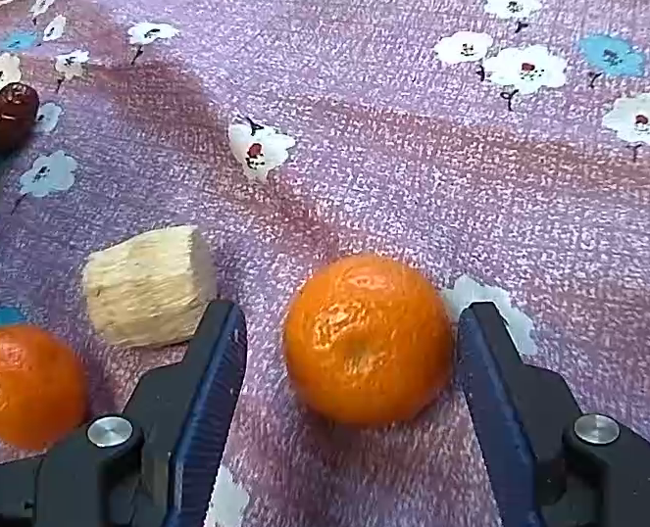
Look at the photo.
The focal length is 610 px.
The big round orange mandarin at x=367, y=337 appears at a camera distance of 0.12 meters.
The surface at x=397, y=150 lies at roughly 0.17 meters from the camera.
From the viewpoint of this photo, the surface at x=164, y=397 is 0.09 meters away.
The distance between the lens and the surface at x=369, y=334 is 0.12 meters.
The big round orange mandarin at x=367, y=337 and the surface at x=321, y=470 are 0.04 meters apart.
The distance from the camera to the surface at x=302, y=400 comes out to 0.14 meters.
